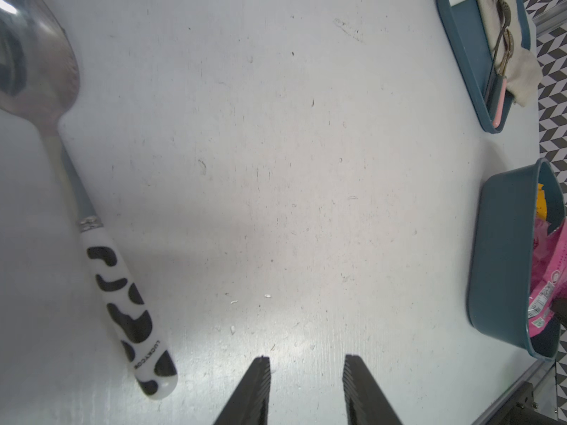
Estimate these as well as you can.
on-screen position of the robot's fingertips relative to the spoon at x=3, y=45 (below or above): Below.
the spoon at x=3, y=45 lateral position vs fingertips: Left 0.113 metres.
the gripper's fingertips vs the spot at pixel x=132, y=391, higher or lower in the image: Higher.
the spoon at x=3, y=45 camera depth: 0.096 metres.
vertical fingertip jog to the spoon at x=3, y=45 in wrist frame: Up 0.103 metres.
